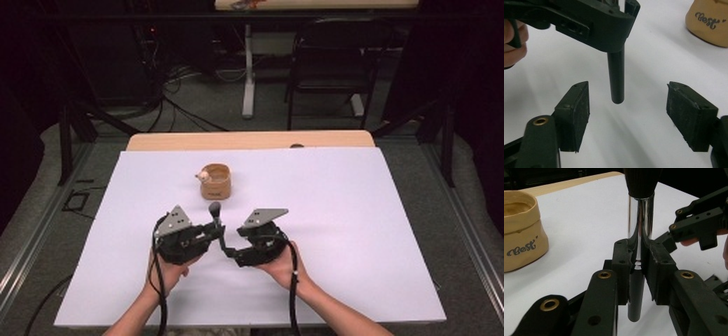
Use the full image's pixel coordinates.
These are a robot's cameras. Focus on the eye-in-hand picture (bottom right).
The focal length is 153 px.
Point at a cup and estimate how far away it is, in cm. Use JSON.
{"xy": [512, 231], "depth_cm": 16.8}
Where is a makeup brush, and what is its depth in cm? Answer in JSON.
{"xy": [640, 217], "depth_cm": 8.2}
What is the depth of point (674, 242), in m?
0.161
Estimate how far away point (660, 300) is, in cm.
8.5
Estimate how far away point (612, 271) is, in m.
0.077
